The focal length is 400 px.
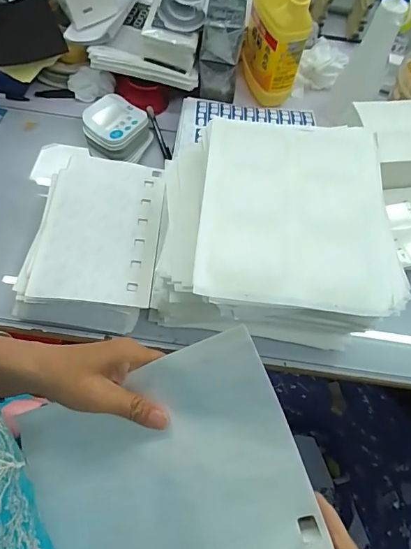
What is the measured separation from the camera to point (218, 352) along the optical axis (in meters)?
0.30

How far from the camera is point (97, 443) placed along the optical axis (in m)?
0.33

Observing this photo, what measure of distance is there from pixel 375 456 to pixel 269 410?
27.48 inches

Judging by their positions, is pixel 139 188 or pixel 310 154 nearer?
pixel 310 154

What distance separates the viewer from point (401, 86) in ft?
2.45

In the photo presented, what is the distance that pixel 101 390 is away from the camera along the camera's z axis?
11.87 inches

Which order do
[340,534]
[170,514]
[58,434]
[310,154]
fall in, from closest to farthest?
1. [340,534]
2. [170,514]
3. [58,434]
4. [310,154]

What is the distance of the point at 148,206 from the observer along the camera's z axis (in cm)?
62.2

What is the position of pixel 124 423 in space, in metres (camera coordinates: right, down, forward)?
(-0.066, 0.121, 0.324)

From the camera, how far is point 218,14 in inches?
25.44

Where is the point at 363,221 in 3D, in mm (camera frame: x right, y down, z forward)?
(194, -65, 501)

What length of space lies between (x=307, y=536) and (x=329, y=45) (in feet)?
2.96

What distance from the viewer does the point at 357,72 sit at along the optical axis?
2.497ft

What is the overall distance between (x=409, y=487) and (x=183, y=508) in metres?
0.65

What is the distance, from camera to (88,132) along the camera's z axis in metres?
0.69

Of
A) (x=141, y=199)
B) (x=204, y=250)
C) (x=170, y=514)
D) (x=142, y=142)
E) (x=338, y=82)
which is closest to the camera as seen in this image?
(x=170, y=514)

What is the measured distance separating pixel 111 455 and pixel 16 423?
0.09m

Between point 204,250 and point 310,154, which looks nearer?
point 204,250

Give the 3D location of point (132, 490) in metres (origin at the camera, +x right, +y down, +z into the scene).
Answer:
(-0.057, 0.169, 0.311)

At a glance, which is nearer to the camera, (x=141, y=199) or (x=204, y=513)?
(x=204, y=513)

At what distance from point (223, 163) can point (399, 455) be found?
2.188 feet

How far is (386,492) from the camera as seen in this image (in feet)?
2.68

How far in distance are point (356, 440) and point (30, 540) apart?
2.706 feet
